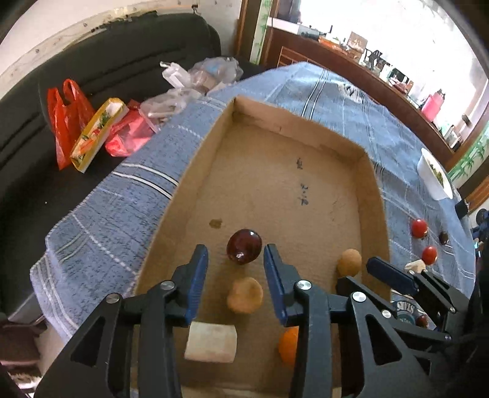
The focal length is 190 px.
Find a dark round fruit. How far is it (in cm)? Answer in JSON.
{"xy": [243, 248], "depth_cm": 12.9}
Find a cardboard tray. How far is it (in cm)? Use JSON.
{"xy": [270, 171], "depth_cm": 20.4}
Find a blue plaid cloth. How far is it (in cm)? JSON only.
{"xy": [97, 248], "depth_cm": 12.0}
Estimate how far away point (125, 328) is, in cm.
5.4
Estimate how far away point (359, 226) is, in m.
0.189
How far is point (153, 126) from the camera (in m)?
0.545
